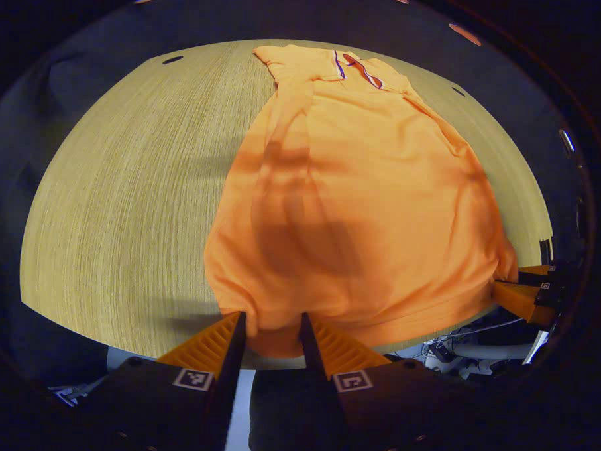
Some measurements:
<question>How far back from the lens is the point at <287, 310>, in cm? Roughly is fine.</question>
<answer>14</answer>
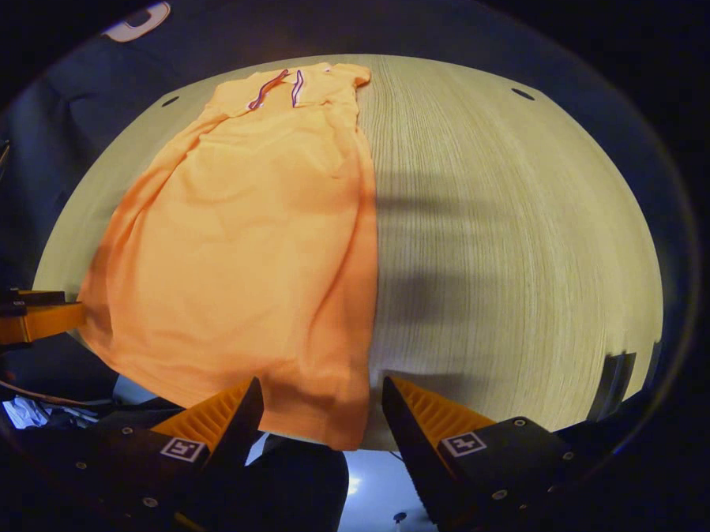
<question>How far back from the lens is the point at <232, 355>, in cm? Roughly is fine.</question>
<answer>15</answer>
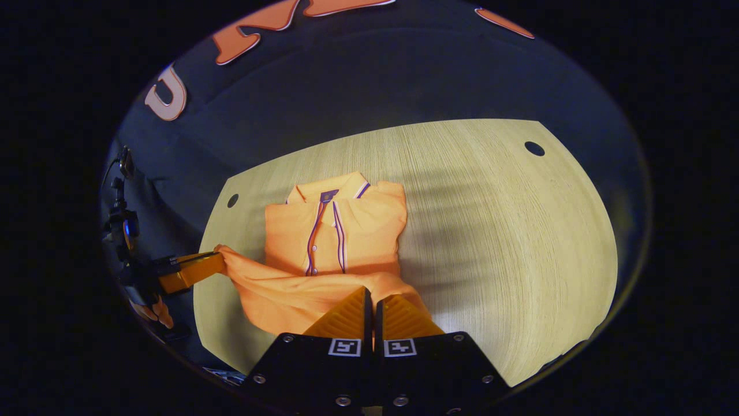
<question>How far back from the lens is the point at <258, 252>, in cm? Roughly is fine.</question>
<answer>32</answer>
